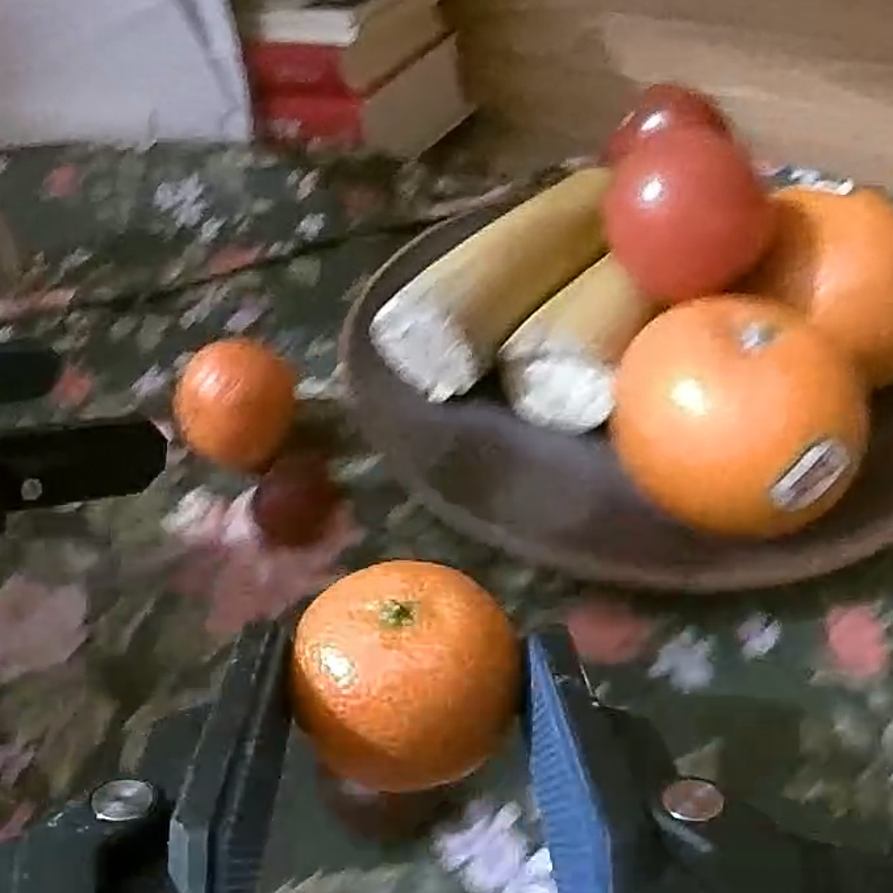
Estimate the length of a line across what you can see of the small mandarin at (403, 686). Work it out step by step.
Physical span ≈ 3.4 cm
Edges: (396, 796), (412, 560)
Apparent span = √((412 − 396)² + (796 − 560)²) = 237 px
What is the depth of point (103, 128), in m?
0.385
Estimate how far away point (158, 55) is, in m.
0.354
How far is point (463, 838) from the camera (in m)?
0.149
